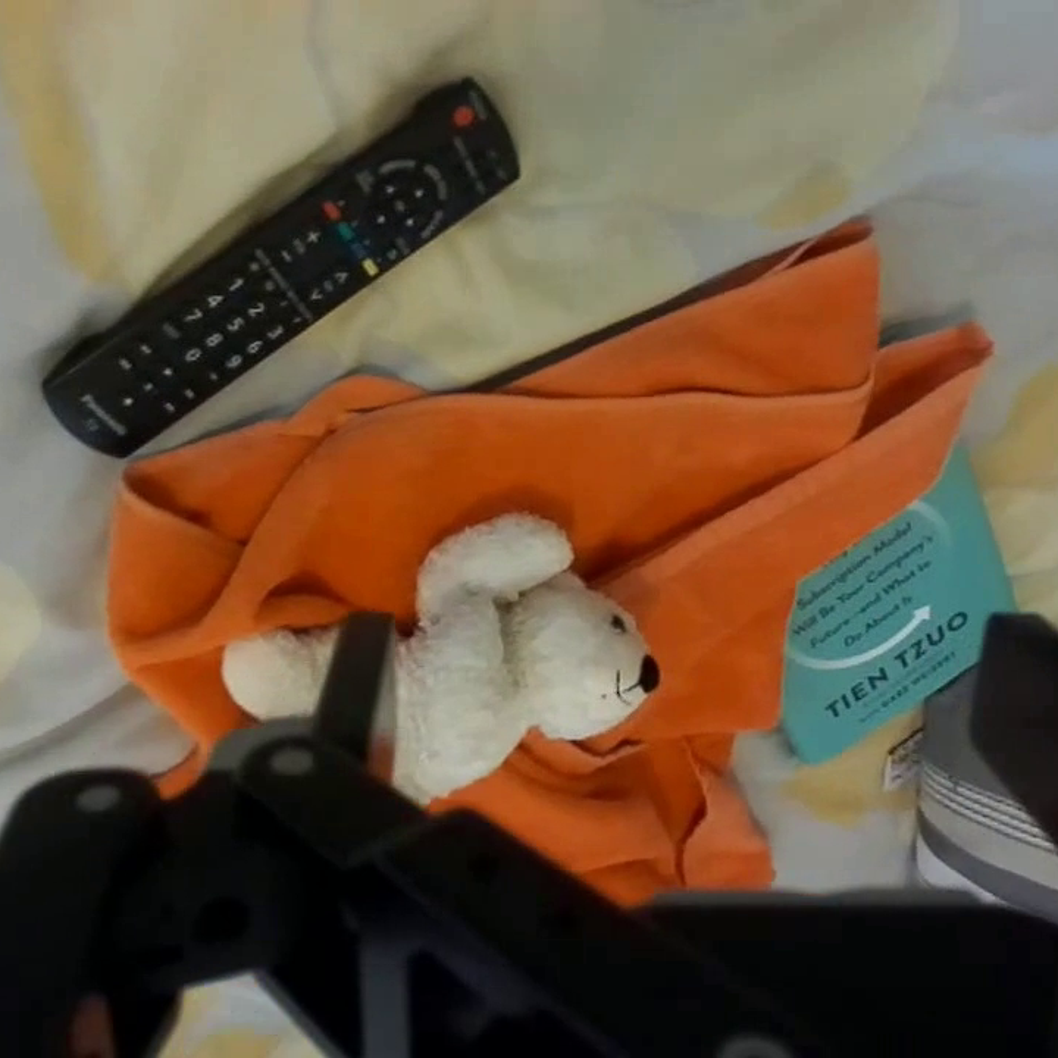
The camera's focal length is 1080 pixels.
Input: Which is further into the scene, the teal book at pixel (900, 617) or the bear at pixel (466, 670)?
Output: The more distant is the teal book.
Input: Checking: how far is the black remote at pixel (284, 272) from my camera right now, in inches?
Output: Around 17.3 in.
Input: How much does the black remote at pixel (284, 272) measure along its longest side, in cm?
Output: Around 21.8 cm long.
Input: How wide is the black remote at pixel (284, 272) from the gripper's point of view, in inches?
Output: I'd say 1.9 in.
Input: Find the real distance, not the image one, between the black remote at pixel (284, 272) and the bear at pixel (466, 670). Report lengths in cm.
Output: 18.1 cm
